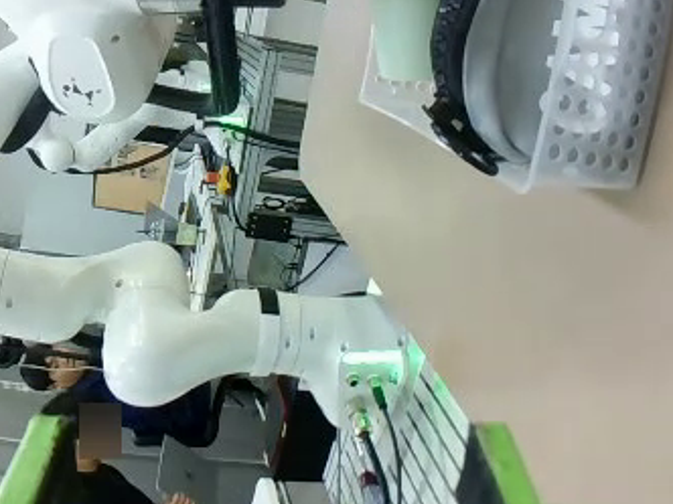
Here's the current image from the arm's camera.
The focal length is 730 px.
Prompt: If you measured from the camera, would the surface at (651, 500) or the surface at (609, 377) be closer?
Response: The surface at (651, 500)

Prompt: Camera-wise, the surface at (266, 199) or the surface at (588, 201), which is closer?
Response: The surface at (588, 201)

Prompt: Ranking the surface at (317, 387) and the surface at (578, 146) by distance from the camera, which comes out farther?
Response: The surface at (317, 387)

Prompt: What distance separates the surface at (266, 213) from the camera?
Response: 94.1 inches

